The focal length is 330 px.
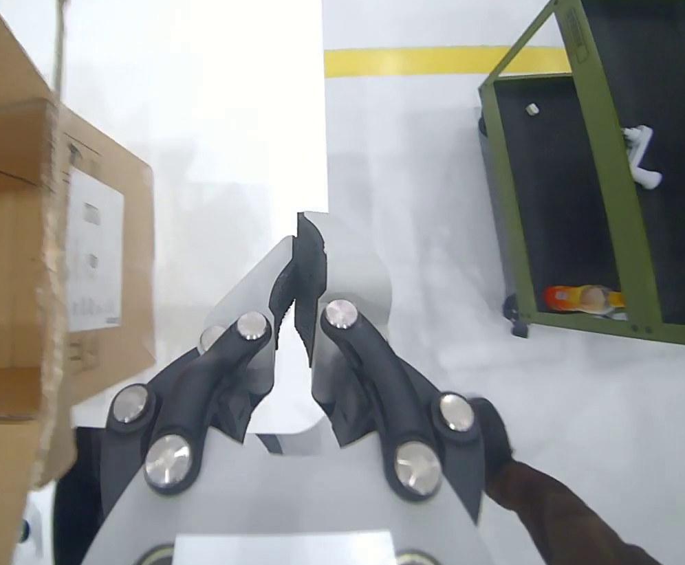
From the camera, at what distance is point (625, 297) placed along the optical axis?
23.81 inches

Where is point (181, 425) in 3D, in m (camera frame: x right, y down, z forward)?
(-0.030, 0.027, 0.061)

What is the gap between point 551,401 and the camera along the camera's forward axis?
1.004 meters

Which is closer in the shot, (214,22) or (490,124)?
(214,22)

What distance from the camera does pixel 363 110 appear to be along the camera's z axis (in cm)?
97.9

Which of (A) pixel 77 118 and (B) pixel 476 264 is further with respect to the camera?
(B) pixel 476 264

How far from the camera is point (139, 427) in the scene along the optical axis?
6.4 cm

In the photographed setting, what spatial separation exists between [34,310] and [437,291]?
2.921 ft

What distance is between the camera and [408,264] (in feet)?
3.191

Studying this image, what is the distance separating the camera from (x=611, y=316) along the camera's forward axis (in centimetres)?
77.1

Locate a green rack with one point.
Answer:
(507, 198)

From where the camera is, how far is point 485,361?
3.243 feet

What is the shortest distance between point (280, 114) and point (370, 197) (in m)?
0.616

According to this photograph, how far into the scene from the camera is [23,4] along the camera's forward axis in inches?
13.70

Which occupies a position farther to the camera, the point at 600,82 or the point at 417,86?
the point at 417,86

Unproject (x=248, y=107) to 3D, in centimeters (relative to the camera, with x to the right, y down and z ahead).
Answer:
(-11.7, -21.5, 37.2)

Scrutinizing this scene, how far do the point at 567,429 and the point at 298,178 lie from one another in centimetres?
106.8

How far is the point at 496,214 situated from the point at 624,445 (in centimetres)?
75.4
